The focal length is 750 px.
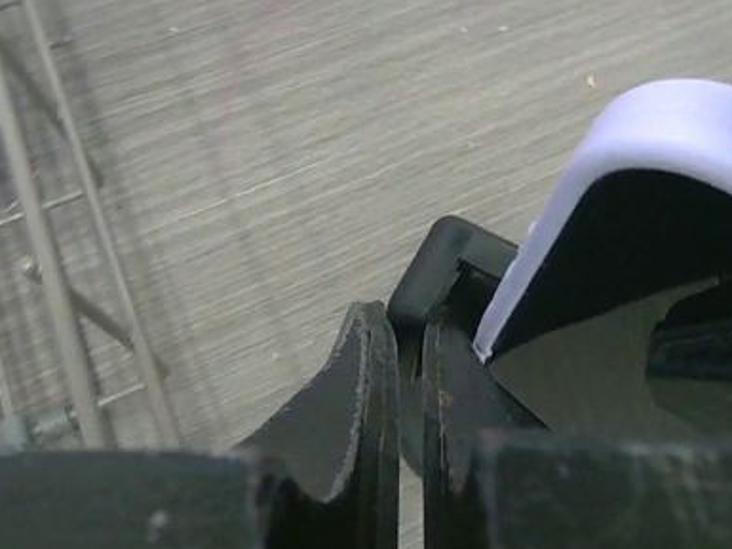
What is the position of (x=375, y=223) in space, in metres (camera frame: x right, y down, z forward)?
(0.005, -0.025, 0.356)

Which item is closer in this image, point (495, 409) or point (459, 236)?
point (495, 409)

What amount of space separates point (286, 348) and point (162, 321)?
0.057m

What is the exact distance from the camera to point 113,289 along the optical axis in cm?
34.7

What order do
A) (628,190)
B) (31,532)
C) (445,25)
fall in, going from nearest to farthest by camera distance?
(31,532)
(628,190)
(445,25)

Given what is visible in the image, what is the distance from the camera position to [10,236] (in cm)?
35.6

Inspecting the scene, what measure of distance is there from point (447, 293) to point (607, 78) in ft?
0.965

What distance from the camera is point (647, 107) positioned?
72 millimetres

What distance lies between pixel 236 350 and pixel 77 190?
112 mm

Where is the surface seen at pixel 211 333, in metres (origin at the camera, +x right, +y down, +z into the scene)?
(-0.068, 0.026, 0.339)

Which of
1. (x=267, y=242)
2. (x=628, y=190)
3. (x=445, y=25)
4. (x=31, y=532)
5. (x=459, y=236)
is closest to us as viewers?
(x=31, y=532)

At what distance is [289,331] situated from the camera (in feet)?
1.112

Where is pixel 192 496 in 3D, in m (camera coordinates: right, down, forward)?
(-0.008, 0.010, 0.034)

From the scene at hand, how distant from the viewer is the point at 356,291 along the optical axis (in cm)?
34.5

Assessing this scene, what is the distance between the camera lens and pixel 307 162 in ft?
1.204

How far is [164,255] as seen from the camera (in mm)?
352

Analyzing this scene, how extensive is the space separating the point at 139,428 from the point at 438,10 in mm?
258

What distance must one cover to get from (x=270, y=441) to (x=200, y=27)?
351 mm

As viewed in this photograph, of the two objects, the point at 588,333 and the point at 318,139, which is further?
the point at 318,139

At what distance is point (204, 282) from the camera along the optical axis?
347mm

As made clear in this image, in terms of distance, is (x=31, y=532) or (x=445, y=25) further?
(x=445, y=25)

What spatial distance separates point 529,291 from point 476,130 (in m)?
0.283

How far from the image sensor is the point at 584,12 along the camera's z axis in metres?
0.397
